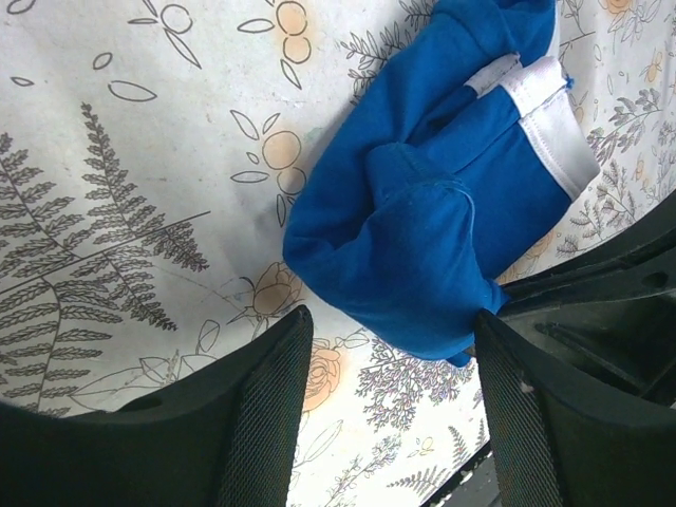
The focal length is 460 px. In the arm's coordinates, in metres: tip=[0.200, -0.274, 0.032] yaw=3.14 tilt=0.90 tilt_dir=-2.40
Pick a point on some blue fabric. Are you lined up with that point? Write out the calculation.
Blue fabric: pixel (431, 200)
Spot straight below the gripper: (394, 315)
Gap right in the picture ≈ 0.003 m
Gap up in the picture ≈ 0.039 m
Picture right, in the arm's axes = (cos(yaw), sin(yaw)) = (cos(3.14), sin(3.14)) = (-1.000, 0.002)
Picture up, in the arm's axes = (-sin(yaw), cos(yaw)) = (-0.002, -1.000)
Move = gap right × picture right + gap up × picture up = 0.003 × (-1.000, 0.002) + 0.039 × (-0.002, -1.000) = (-0.003, -0.039) m
Target = tip + move = (0.200, -0.274) + (-0.003, -0.039) = (0.197, -0.313) m
Distance to move = √((-0.003)² + (-0.039)²) = 0.039 m
Lined up (within 0.02 m)? 0.039 ≥ 0.02, so no
